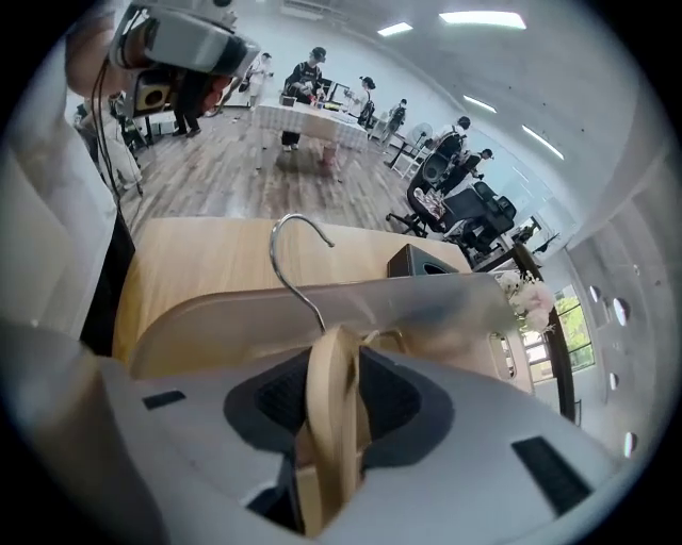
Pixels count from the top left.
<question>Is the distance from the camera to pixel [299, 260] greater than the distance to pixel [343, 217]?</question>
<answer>no</answer>
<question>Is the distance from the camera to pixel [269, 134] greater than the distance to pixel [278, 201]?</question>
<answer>yes</answer>
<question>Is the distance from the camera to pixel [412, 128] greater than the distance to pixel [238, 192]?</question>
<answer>yes</answer>
